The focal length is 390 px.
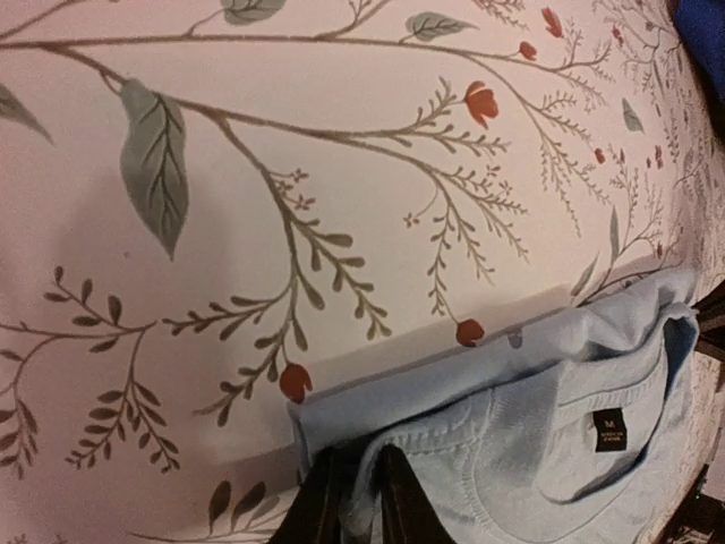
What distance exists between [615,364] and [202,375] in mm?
154

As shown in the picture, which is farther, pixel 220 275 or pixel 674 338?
pixel 674 338

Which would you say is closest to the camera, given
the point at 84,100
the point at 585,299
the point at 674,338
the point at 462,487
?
the point at 84,100

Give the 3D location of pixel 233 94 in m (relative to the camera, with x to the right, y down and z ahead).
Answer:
(-0.029, -0.040, 0.081)

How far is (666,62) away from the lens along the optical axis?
21.1 cm

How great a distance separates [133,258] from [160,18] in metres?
0.057

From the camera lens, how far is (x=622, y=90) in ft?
0.542

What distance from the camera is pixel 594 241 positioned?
0.150 metres

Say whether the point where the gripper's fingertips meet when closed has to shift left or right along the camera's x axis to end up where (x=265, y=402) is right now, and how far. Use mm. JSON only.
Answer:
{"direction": "left", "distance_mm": 23}

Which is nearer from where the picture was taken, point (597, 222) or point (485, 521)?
point (485, 521)

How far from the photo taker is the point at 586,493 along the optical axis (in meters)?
0.158

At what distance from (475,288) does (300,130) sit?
2.75 inches

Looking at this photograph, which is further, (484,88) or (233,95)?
(484,88)

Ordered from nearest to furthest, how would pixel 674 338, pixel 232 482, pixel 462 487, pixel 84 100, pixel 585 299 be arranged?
pixel 84 100, pixel 232 482, pixel 462 487, pixel 585 299, pixel 674 338

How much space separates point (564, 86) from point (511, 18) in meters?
0.038

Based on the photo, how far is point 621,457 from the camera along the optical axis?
0.580 ft

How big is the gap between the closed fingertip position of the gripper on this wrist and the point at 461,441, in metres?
0.034

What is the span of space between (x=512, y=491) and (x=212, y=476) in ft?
0.362

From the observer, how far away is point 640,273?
178 mm

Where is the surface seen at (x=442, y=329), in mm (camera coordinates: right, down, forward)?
(25, 18, 112)

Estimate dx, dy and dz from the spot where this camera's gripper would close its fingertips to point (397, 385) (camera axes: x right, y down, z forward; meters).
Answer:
(0.010, -0.019, 0.009)

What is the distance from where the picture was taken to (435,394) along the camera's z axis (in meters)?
0.103

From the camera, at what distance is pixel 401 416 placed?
0.323 ft

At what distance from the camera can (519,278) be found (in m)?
0.126

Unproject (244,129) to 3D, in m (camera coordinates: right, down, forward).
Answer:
(-0.027, -0.032, 0.083)

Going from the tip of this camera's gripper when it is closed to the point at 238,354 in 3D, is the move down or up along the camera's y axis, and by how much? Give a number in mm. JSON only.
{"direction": "up", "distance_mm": 31}

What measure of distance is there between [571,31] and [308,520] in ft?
0.691
